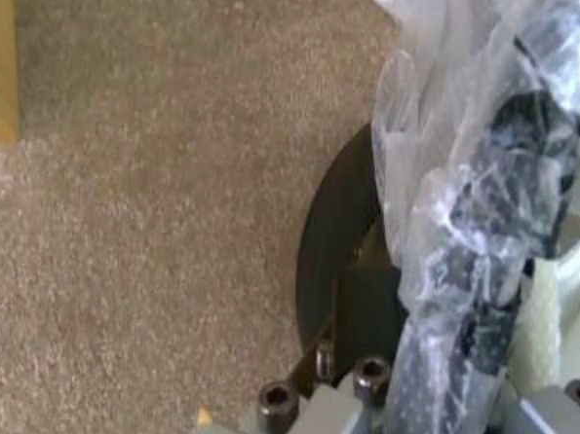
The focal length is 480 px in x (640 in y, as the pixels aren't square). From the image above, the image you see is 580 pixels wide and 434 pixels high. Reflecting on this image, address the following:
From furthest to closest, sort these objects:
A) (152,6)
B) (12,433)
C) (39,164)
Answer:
(152,6) → (39,164) → (12,433)

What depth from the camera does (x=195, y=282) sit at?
1.111 ft

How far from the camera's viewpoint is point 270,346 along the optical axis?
0.339 meters

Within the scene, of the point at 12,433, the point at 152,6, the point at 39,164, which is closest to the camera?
the point at 12,433

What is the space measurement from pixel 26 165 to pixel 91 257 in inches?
2.38

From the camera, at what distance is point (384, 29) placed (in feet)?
1.295

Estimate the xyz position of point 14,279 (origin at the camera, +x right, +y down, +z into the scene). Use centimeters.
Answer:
(-17.3, 3.1, 32.1)

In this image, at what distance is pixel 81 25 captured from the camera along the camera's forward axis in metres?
0.356

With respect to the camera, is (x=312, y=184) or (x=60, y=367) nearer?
(x=60, y=367)

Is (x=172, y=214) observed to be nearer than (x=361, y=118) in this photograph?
Yes

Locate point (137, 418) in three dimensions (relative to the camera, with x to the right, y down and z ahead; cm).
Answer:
(-9.8, 9.9, 31.8)

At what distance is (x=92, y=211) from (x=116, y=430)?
4.32 inches

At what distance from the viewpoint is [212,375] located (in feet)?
1.081

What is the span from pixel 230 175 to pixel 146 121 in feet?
0.209

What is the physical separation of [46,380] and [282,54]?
0.235 m

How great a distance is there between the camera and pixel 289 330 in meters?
0.343

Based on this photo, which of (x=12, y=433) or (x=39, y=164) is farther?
(x=39, y=164)

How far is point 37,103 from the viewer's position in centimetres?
34.2

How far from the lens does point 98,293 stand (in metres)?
0.328

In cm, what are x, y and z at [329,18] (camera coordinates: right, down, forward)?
(3.4, -11.9, 38.9)

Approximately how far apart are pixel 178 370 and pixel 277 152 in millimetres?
137

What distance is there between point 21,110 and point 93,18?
0.068 metres

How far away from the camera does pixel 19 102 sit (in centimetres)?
34.0
